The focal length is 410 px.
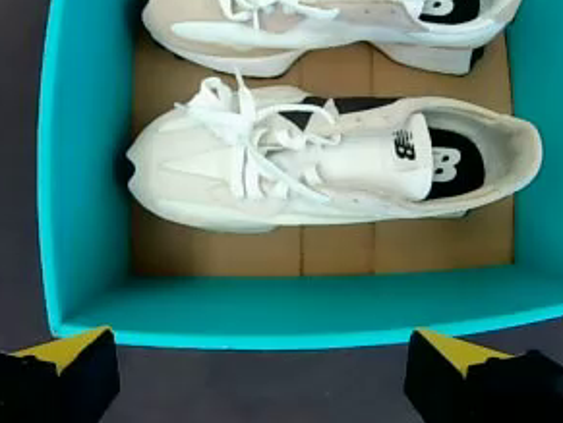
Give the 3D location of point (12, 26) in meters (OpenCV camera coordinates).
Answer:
(-0.270, -0.184, 0.313)

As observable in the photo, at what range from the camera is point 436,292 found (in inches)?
10.87

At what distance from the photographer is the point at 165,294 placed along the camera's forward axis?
281 millimetres

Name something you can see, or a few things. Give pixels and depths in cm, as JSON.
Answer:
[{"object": "full shoebox", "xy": [333, 310], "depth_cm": 25.0}]

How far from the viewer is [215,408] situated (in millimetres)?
351

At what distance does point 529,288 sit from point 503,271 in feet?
0.211

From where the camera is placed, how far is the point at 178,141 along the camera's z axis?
0.262 m

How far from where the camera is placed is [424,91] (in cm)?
33.4

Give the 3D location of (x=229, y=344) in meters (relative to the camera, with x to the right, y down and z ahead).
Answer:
(-0.027, 0.070, 0.204)

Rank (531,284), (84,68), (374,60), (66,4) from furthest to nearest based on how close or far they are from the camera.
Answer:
(374,60)
(531,284)
(84,68)
(66,4)

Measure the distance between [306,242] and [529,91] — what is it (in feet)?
0.807

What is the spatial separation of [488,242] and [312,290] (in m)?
0.181

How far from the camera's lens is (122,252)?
0.305m

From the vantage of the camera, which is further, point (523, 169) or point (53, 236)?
point (523, 169)

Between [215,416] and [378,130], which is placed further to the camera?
[215,416]

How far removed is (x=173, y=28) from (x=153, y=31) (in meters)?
0.019

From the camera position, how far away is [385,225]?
0.342 meters

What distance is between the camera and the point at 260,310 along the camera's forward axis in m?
0.249
